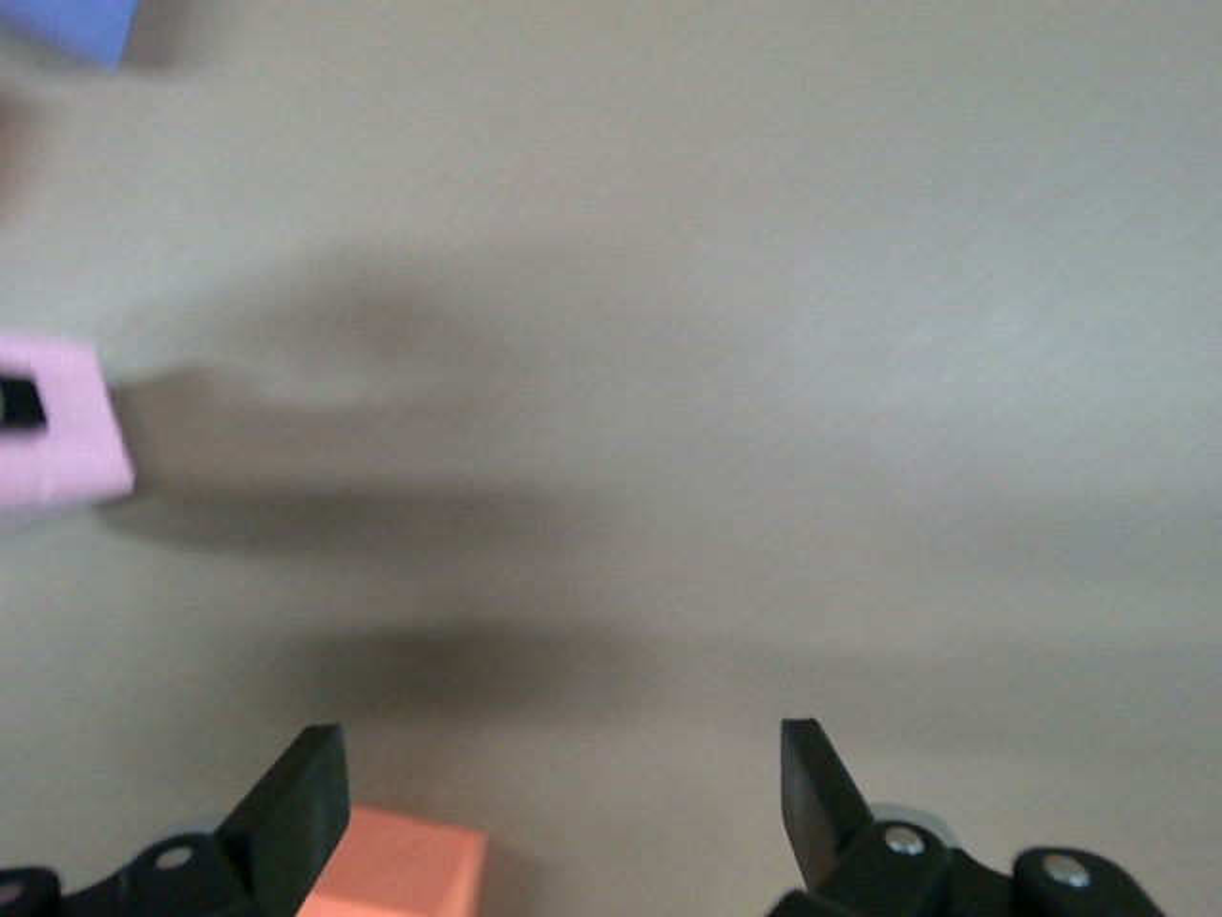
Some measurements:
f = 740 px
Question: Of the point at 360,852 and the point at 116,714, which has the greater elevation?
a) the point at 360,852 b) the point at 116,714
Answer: a

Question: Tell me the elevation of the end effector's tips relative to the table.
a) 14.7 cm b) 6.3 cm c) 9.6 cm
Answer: a

